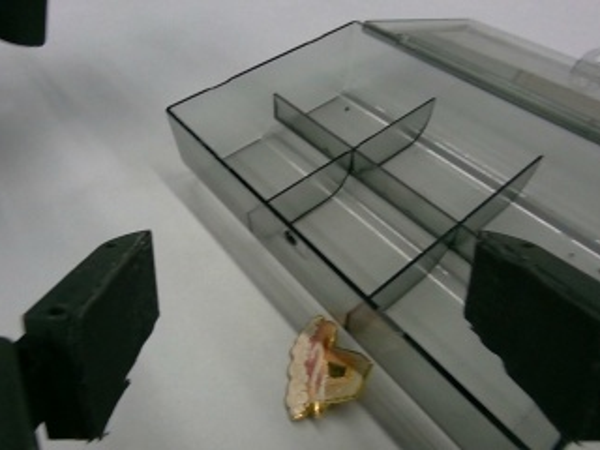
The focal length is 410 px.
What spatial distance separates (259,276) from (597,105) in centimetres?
22.4

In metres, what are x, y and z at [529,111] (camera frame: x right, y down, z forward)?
(0.099, -0.049, 0.181)

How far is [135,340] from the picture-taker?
84mm

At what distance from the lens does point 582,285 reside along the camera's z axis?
0.072m

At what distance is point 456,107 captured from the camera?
0.209 meters

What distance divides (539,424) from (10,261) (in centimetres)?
22.0

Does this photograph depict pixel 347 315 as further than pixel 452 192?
No

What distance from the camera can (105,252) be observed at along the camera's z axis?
0.270 feet

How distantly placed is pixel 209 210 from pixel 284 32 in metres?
0.183

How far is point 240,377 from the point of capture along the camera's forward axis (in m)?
0.152

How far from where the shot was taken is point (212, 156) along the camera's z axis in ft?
0.533

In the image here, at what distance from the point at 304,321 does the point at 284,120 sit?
0.375ft

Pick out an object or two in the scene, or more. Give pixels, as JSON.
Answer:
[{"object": "smoky box", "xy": [404, 179]}]

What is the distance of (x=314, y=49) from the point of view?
8.61 inches

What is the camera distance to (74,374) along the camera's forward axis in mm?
62

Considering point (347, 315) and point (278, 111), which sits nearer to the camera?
point (347, 315)

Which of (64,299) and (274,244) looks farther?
(274,244)

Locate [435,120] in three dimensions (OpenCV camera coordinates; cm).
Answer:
(7.3, -5.6, 22.3)
